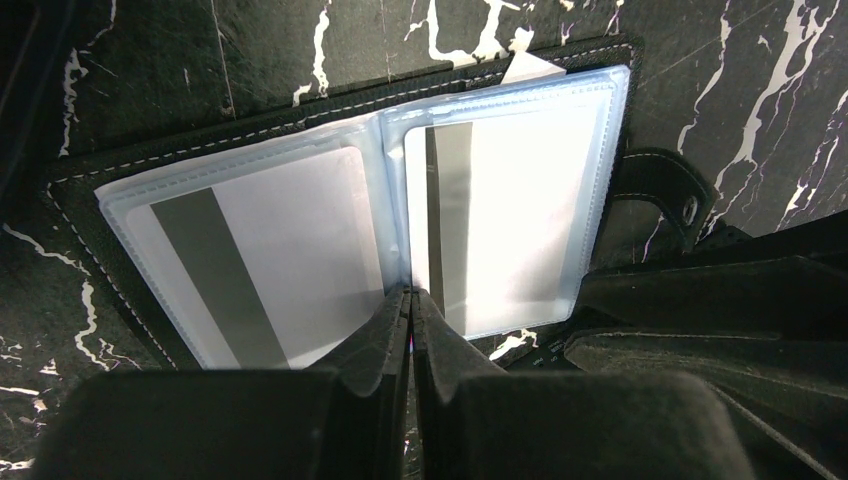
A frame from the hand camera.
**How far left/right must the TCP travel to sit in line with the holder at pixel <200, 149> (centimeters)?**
About 4.8 cm to the left.

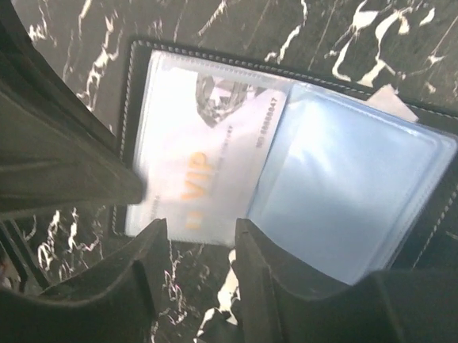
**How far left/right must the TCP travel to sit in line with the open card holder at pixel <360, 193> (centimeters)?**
About 6.6 cm to the right.

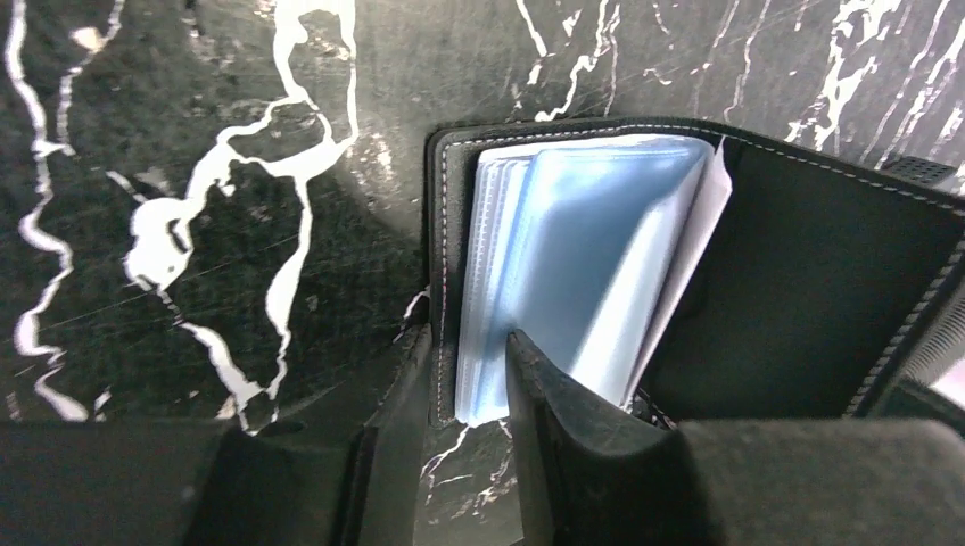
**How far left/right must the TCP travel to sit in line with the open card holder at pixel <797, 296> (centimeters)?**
About 8.8 cm to the right.

